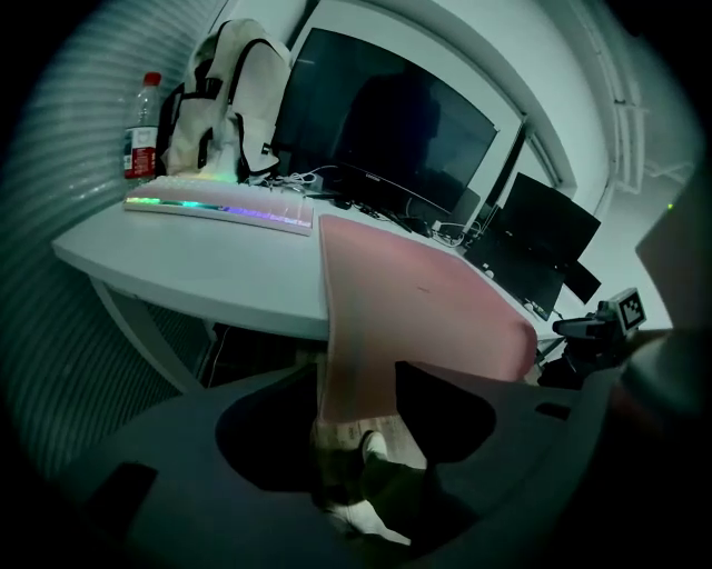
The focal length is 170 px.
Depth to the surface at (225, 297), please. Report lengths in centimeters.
It's 10.4 centimeters away.
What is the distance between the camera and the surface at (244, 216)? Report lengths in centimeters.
Somewhere near 17.7 centimeters.
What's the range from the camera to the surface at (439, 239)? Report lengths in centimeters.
It's 59.8 centimeters away.
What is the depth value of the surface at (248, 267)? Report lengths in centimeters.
Roughly 13.5 centimeters from the viewpoint.
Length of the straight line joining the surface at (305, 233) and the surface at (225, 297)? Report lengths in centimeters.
Roughly 13.7 centimeters in a straight line.
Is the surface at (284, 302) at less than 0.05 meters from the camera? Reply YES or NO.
NO.
